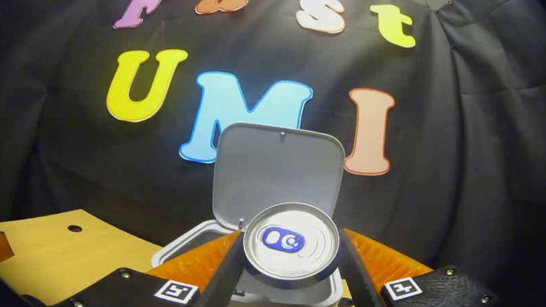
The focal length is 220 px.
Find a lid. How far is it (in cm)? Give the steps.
Pixel: (277, 162)
Edges: (214, 173), (339, 186)
Span in the image = sqrt((339 - 214)**2 + (186 - 173)**2) = 126 px
Actual span ~ 18.9 cm
Distance from the camera = focal length * actual span / span in the image = 220 * 18.9 / 126 = 33.0 cm
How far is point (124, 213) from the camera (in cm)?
49.0
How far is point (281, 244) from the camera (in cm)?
12.2
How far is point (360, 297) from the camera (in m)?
0.074
